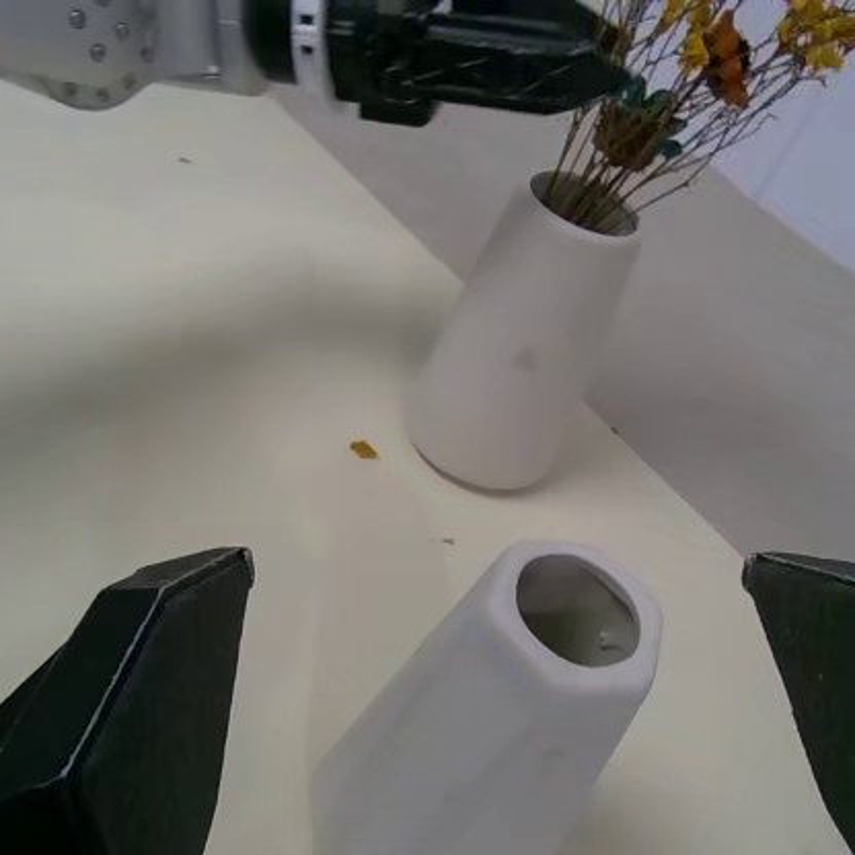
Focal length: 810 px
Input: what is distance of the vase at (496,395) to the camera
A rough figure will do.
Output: roughly 15 inches
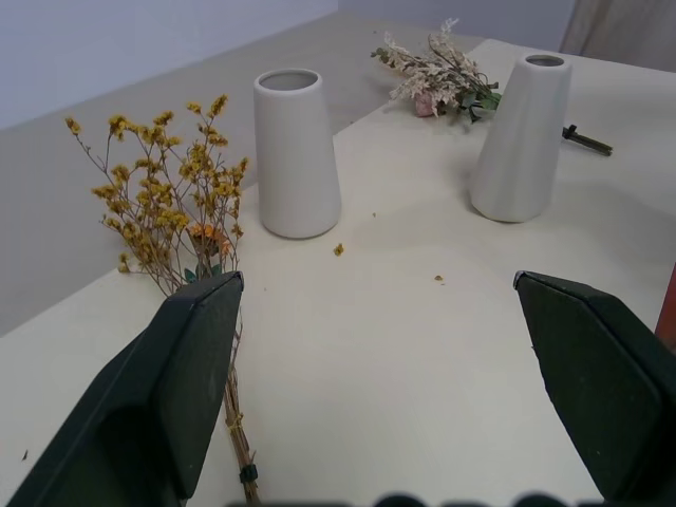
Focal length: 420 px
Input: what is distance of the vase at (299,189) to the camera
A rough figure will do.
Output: roughly 14 inches
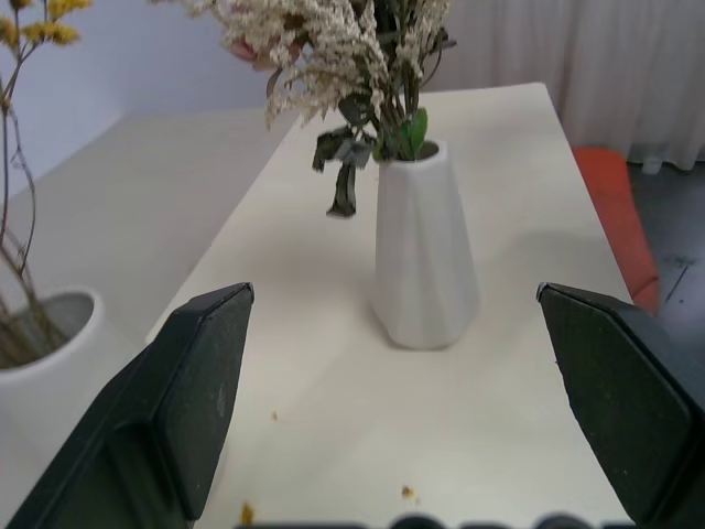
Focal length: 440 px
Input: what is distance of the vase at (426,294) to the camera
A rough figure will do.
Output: roughly 11 inches
